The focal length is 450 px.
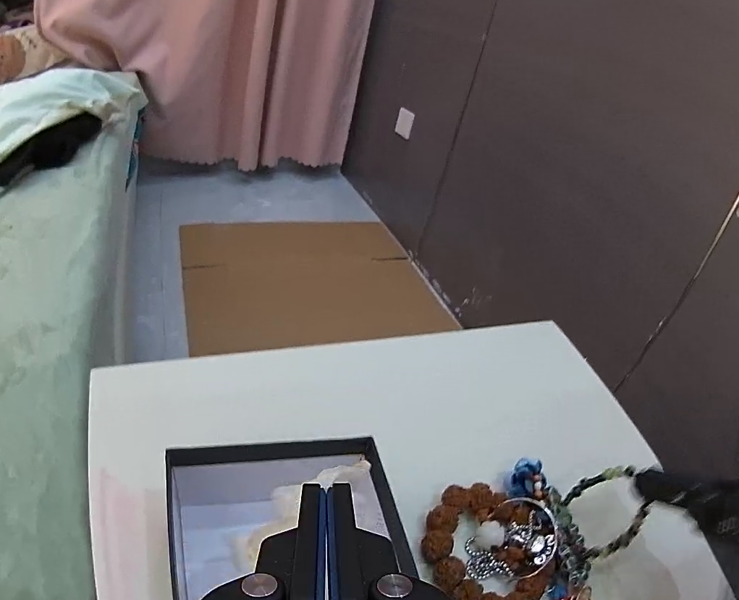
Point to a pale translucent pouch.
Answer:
(341, 477)

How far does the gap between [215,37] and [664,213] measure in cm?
138.2

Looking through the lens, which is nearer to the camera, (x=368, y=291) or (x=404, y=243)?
(x=368, y=291)

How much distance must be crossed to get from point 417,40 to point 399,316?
0.913 metres

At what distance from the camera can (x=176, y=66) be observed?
1.269 m

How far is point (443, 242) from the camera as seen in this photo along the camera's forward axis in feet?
4.140

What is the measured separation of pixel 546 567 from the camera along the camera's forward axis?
0.224m

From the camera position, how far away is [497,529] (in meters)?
0.239

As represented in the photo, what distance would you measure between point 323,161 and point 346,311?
34.55 inches

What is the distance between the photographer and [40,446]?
220mm

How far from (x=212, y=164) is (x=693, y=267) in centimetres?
170.7

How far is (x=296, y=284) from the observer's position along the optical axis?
3.890 feet

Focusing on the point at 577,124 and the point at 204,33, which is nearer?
the point at 577,124

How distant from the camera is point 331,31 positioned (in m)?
1.403

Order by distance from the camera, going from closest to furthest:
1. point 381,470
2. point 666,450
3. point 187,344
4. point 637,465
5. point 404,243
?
point 381,470, point 637,465, point 666,450, point 187,344, point 404,243

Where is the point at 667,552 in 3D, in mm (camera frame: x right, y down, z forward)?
(251, 186, 258)

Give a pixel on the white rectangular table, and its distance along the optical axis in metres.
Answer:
[290,399], 0.302 metres

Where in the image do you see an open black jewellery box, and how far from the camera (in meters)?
(272, 457), 0.207 meters

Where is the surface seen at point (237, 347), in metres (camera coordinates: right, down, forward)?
(-0.289, 0.102, 0.949)

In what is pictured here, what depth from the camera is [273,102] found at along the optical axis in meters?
1.491
